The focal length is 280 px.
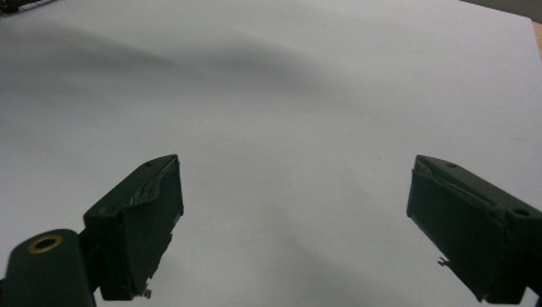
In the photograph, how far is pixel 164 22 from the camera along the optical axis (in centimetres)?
25.7

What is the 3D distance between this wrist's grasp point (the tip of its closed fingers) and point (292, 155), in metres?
0.059

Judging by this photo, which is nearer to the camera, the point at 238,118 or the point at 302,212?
the point at 302,212

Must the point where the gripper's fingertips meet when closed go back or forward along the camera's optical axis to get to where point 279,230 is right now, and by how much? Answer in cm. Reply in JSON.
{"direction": "forward", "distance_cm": 2.8}

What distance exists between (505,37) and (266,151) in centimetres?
32.9

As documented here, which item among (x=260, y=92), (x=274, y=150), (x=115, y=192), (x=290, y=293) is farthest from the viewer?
(x=260, y=92)

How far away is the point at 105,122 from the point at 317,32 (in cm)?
20.4

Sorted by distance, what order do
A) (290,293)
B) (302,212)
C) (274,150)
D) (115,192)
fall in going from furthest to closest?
(274,150), (302,212), (290,293), (115,192)

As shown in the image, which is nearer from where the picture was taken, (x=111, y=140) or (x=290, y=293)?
(x=290, y=293)

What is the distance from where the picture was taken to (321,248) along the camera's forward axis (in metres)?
0.136

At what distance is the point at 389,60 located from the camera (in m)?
0.252

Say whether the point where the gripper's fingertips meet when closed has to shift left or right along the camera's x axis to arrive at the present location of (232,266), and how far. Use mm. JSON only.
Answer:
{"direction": "left", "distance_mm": 26}

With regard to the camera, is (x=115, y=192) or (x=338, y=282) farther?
(x=338, y=282)

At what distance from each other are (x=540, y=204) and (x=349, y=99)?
0.436ft

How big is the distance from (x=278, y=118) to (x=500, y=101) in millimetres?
194

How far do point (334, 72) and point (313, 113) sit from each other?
5.7cm

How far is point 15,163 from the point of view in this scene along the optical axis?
0.490 feet

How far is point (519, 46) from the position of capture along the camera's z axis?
301 mm

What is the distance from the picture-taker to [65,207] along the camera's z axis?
137 millimetres

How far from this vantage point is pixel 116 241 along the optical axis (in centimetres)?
6.2

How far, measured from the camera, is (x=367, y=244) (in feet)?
0.459

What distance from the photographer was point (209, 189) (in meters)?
0.151

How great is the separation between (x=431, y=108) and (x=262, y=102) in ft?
0.433

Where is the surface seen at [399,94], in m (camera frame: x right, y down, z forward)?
(0.104, -0.048, 0.223)

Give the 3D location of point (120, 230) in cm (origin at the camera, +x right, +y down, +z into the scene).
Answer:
(-3.4, 1.7, 6.2)

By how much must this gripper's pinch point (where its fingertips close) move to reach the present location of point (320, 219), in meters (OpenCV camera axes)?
(0.017, 0.028, 0.033)

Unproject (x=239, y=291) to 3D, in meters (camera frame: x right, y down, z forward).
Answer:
(-0.013, 0.060, 0.121)
